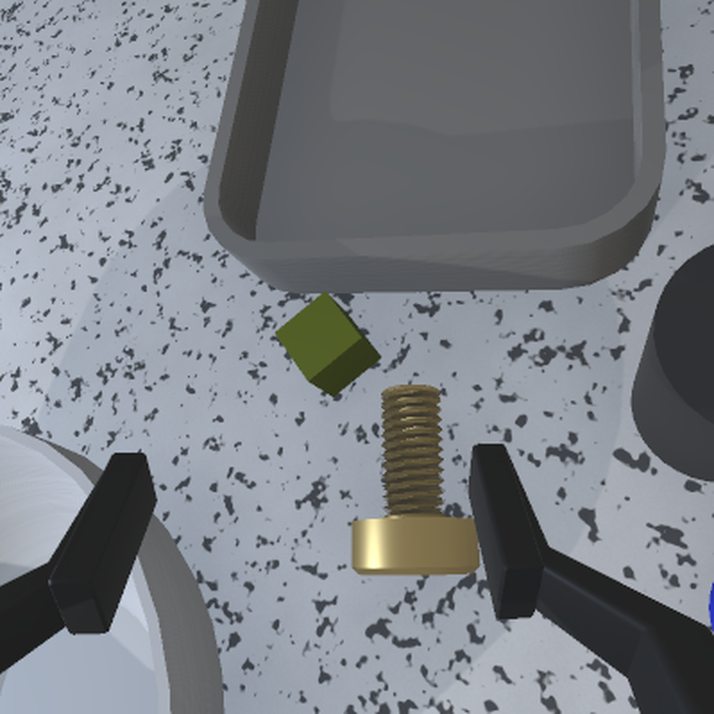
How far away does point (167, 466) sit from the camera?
0.804 feet

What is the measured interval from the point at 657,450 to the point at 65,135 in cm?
32.0

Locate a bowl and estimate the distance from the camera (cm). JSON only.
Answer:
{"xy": [68, 688], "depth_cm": 22.7}

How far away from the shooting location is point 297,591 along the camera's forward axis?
213 millimetres

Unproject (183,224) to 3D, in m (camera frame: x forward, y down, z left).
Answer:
(0.280, -0.061, 0.079)

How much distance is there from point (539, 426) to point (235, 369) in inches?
4.74

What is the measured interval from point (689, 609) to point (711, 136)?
0.519ft

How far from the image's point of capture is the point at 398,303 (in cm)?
23.2

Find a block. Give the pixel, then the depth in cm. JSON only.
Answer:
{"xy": [328, 346], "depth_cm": 20.9}

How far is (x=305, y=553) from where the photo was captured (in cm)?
21.6

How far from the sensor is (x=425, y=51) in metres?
0.26

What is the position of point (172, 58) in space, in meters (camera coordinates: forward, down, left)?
(0.317, -0.156, 0.096)

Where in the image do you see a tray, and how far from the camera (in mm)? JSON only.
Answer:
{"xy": [446, 65], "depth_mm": 253}

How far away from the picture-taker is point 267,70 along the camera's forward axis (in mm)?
268

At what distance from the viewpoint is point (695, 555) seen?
0.576 ft

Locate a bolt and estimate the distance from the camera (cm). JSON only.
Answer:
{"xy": [414, 498], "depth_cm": 18.4}

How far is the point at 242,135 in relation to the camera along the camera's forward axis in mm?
250

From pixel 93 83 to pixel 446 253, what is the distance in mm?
248
